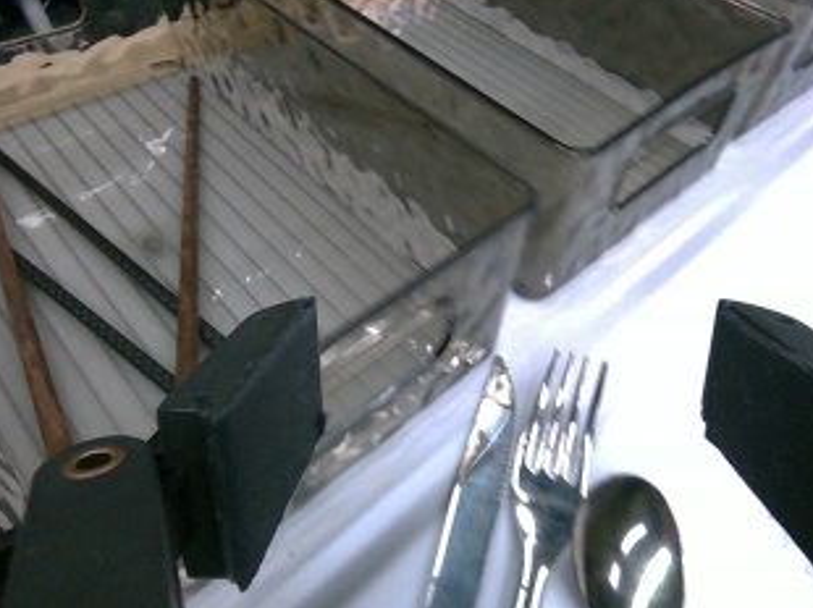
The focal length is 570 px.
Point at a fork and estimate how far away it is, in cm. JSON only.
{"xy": [554, 441], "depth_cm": 19.9}
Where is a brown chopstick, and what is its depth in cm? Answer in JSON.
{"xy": [45, 399], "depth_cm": 18.7}
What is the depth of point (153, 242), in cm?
23.6
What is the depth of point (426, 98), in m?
0.210
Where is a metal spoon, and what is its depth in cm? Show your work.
Location: (625, 533)
Endpoints: (575, 543), (680, 543)
Apparent size = 680 - 575 = 105 px
Real size ≈ 3.1 cm
Depth = focal length × real size / apparent size = 570 × 3.1 / 105 = 16.8 cm
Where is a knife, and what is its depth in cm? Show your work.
Location: (486, 465)
Endpoints: (453, 481), (502, 493)
Apparent size = √((502 - 453)² + (493 - 481)²) = 50 px
Real size ≈ 1.6 cm
Depth = focal length × real size / apparent size = 570 × 1.6 / 50 = 18.2 cm
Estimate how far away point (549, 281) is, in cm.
22.9
